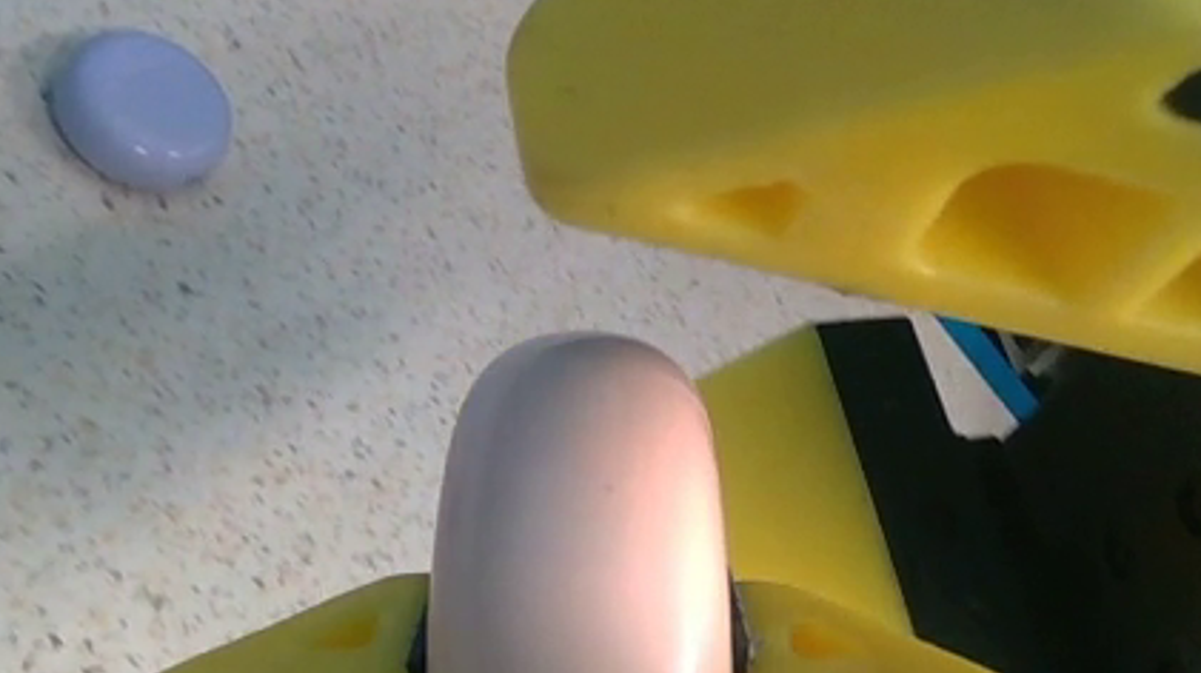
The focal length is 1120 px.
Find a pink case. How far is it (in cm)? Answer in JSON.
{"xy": [580, 614], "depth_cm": 6.5}
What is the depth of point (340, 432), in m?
0.315
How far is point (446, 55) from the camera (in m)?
0.448
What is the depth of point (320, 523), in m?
0.296
